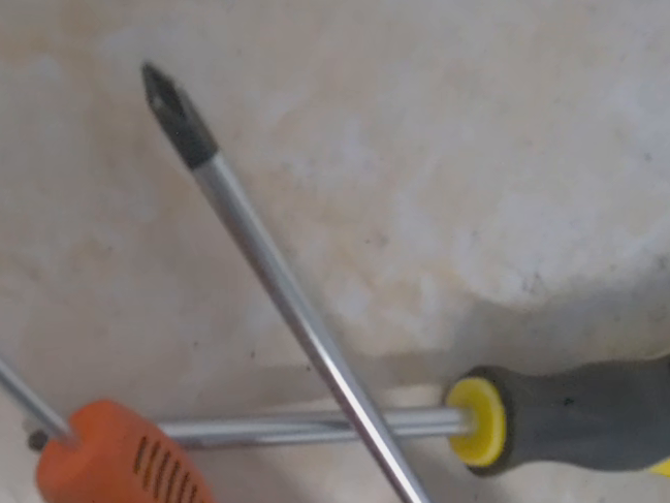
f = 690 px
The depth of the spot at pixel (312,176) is 11 centimeters.
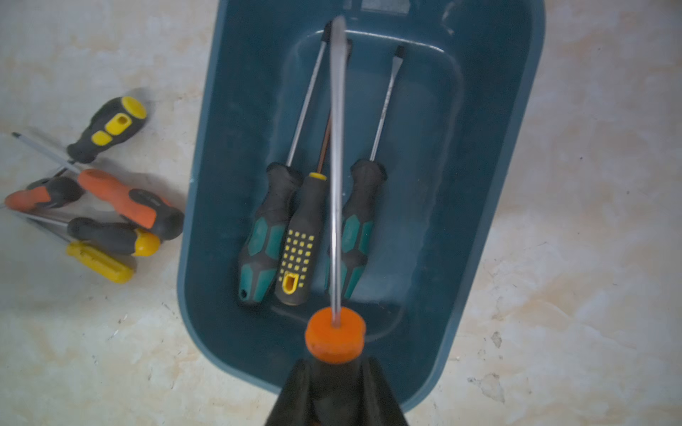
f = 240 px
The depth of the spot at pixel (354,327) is 8 centimeters.
